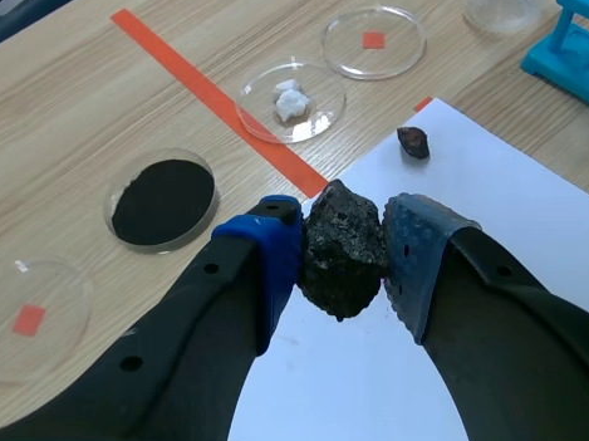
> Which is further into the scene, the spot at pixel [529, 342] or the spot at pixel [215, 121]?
The spot at pixel [215, 121].
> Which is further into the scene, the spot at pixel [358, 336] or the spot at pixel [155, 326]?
The spot at pixel [358, 336].
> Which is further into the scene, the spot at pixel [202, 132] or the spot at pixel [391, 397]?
The spot at pixel [202, 132].
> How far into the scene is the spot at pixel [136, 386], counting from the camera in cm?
Approx. 7.3 cm.
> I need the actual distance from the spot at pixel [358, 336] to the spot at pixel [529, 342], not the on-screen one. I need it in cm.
Approx. 22.8 cm.
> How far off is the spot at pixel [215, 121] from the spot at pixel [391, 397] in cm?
Approx. 26.1 cm.
